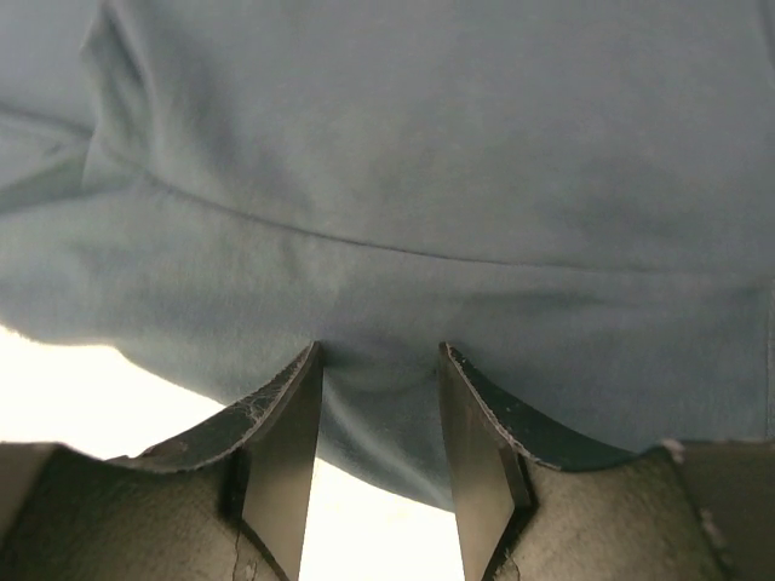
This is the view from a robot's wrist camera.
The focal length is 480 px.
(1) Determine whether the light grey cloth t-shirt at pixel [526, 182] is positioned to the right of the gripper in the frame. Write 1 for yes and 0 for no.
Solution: 1
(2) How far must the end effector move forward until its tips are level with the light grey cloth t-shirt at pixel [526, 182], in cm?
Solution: 3.2 centimeters
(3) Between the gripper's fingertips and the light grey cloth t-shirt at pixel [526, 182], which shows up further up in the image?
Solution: the light grey cloth t-shirt at pixel [526, 182]
